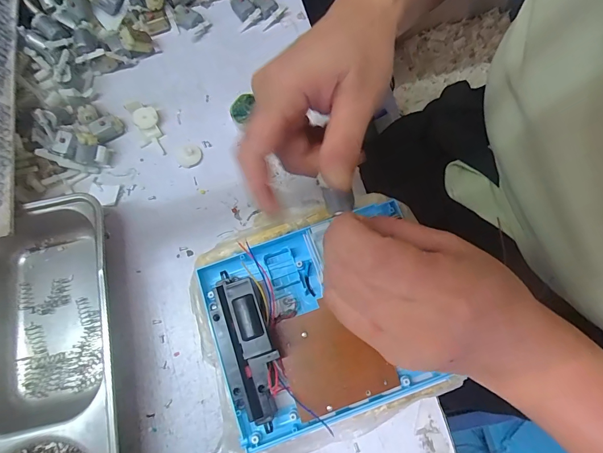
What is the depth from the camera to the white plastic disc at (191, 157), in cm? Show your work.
Edge pixels: (176, 156), (202, 156)
Physical size parallel to the image plane ≈ 2.5 cm
Apparent size = 202 - 176 = 26 px
Focal length ≈ 350 px
Distance = focal length × physical size / apparent size = 350 × 2.5 / 26 = 33.7 cm
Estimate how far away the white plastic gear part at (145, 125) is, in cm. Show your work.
Edge pixels: (140, 103), (163, 155)
Physical size parallel to the image plane ≈ 5.5 cm
Apparent size = √((163 - 140)² + (155 - 103)²) = 57 px
Distance = focal length × physical size / apparent size = 350 × 5.5 / 57 = 33.8 cm
